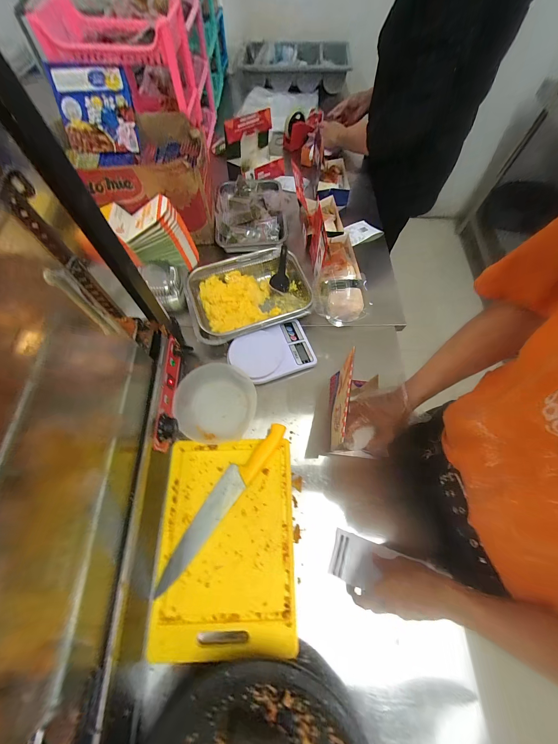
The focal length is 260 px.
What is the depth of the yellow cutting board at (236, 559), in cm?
48.9
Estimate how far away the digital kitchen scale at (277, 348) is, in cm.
62.2
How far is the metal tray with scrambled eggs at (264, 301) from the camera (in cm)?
68.2
